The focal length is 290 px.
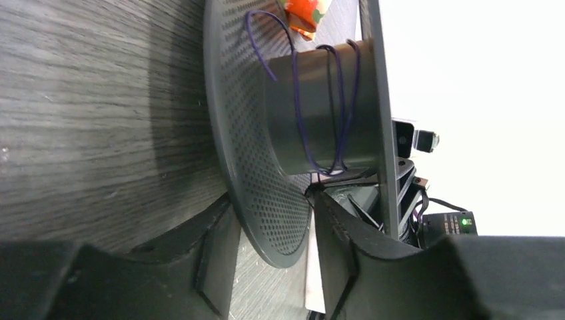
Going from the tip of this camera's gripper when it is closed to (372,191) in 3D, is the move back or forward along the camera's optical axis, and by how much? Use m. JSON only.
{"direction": "forward", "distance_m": 0.117}

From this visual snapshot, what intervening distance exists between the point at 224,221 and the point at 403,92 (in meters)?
0.773

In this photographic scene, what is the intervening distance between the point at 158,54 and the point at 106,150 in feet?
0.154

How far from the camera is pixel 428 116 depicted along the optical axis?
753 millimetres

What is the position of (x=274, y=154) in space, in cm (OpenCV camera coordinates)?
(-0.5, -0.4, 17.2)

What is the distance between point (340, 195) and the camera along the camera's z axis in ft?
0.775

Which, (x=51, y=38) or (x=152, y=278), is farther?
(x=51, y=38)

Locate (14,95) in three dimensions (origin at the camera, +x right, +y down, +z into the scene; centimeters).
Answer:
(-7.0, -1.8, 7.5)

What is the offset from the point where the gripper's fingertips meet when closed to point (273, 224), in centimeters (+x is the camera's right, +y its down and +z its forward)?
(-0.2, 1.7, 1.2)

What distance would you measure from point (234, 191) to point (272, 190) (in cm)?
4.3

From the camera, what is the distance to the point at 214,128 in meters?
0.115

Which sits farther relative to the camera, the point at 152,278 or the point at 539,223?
the point at 539,223

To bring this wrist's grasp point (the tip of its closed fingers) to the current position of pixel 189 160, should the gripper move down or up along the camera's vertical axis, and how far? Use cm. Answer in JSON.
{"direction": "up", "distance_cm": 1.9}

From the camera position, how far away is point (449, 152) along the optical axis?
744mm

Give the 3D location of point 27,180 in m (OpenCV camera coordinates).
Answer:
(-0.071, 0.005, 0.079)

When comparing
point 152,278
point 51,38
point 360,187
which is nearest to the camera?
point 152,278

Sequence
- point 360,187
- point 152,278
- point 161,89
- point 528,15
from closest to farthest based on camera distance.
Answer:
point 152,278 < point 161,89 < point 360,187 < point 528,15

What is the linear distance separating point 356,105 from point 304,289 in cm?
33.9

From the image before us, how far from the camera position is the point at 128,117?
10.9 centimetres

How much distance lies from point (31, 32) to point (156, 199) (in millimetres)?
72

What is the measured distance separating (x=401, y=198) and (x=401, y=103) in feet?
1.868

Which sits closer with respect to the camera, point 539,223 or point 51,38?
point 51,38

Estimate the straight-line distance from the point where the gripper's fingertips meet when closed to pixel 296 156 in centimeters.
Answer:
3.3

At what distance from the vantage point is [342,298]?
0.279 feet

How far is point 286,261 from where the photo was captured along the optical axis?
171mm

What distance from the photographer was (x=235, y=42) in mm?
139

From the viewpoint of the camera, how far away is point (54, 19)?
0.083m
